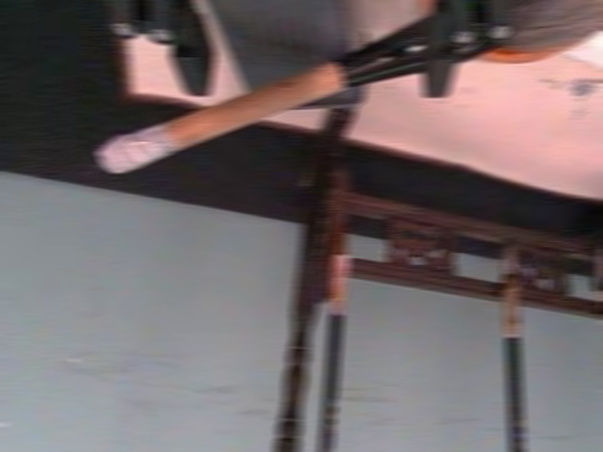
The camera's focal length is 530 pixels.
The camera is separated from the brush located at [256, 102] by 24.0 cm.
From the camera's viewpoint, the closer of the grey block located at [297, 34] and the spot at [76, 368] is the grey block located at [297, 34].
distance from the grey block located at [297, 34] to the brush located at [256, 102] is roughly 3.6 cm
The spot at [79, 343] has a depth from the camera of 44.1 cm.
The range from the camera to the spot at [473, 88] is 32.4 cm.
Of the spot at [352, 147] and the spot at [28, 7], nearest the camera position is the spot at [28, 7].
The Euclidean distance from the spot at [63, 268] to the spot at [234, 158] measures 17.9 cm.
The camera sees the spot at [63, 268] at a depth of 46.4 cm.
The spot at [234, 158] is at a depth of 42.7 cm.
